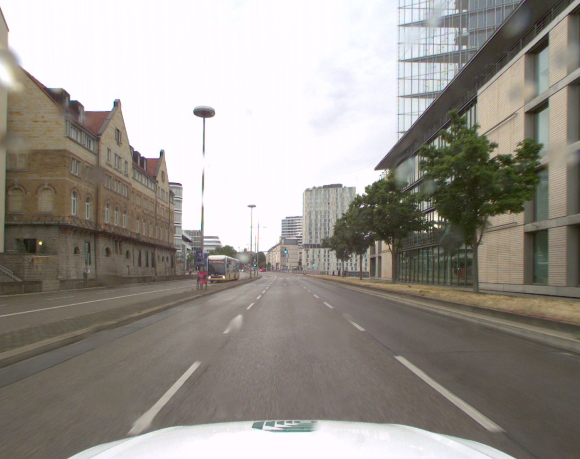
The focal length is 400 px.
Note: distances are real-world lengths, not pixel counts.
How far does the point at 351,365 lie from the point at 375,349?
1.17 metres

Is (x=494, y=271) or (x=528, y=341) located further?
(x=494, y=271)

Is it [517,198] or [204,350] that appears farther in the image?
[517,198]

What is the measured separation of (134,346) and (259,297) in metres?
15.7

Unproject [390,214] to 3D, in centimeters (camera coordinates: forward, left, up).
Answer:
(3309, -804, 111)

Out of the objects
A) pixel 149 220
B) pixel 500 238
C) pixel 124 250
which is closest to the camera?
pixel 500 238

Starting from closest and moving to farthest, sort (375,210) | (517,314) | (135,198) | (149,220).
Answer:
1. (517,314)
2. (375,210)
3. (135,198)
4. (149,220)

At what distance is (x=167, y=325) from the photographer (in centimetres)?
1106

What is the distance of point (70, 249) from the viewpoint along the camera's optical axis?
37823 millimetres

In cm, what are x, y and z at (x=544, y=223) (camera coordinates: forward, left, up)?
(2348, -1442, 25)

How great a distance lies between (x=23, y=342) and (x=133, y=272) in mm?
47819

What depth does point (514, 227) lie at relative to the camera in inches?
1042

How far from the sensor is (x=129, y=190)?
5274cm

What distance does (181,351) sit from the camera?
753 cm

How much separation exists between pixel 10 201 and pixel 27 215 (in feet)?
7.02

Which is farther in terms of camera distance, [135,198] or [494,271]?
[135,198]

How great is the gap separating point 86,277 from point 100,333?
32232 millimetres

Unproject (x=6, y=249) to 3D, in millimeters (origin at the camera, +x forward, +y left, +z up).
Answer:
(36793, 26574, -1907)

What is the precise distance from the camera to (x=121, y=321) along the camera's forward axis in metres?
11.2

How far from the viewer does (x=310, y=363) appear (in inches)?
253

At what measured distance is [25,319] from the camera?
1266cm

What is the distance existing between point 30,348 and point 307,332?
5.80 metres

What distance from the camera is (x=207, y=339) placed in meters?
8.88
